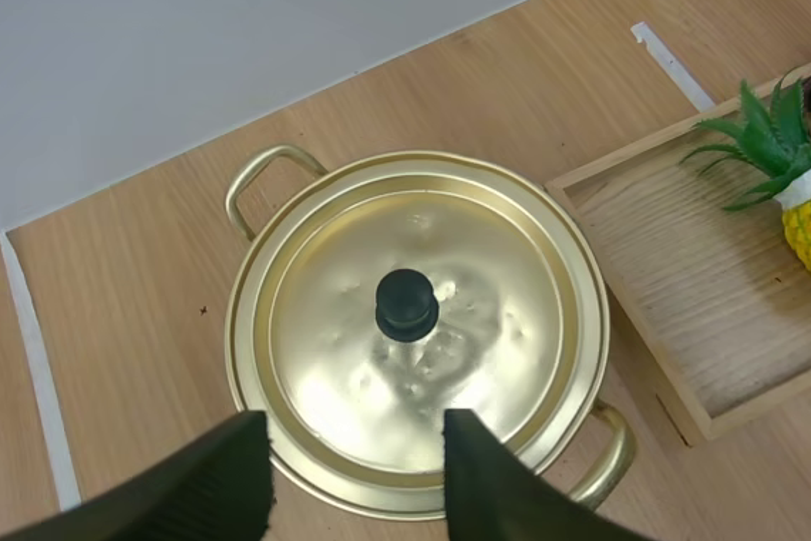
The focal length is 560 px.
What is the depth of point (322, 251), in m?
0.265
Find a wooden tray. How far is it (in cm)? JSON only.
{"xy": [729, 329], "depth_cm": 29.4}
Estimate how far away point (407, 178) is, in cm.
27.0
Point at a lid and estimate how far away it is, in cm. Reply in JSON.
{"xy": [423, 284], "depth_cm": 22.1}
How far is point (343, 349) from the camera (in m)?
0.242
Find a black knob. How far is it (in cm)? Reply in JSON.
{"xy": [407, 312], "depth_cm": 21.9}
